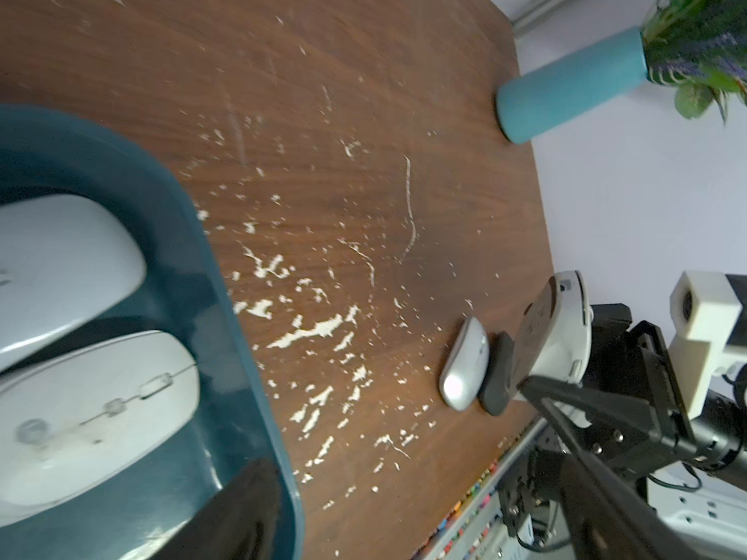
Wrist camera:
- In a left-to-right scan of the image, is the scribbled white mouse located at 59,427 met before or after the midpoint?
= before
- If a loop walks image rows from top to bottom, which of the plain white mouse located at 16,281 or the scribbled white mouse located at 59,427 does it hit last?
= the scribbled white mouse
